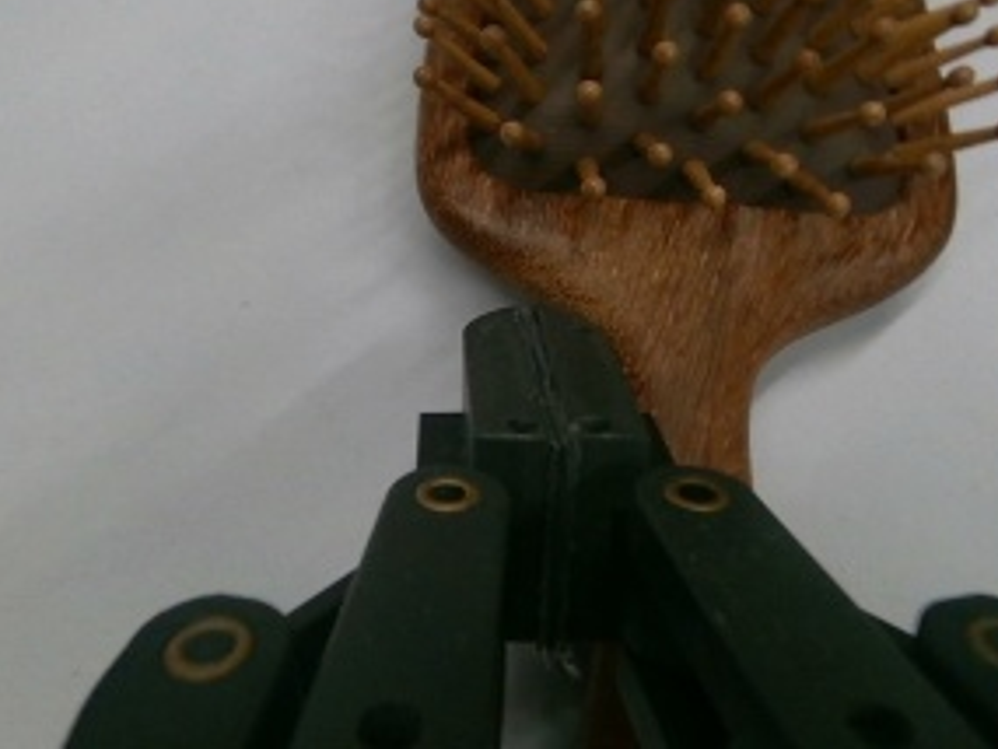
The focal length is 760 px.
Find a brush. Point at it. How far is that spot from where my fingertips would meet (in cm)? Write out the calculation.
Where the fingertips would meet: pixel (514, 379), depth ≈ 11.4 cm
Brush: pixel (698, 75), depth ≈ 9.5 cm
Forward = object depth − fingertip depth = 9.5 − 11.4 = -1.9 cm
Right of the fingertips ≈ 2.1 cm
Down from the fingertips ≈ -3.9 cm
Straight-line distance = √(forward² + right² + down²) = √((-1.9)² + 2.1² + (-3.9)²) = 4.8 cm
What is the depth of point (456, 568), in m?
0.062
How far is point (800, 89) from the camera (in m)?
0.095
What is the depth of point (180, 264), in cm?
12.7
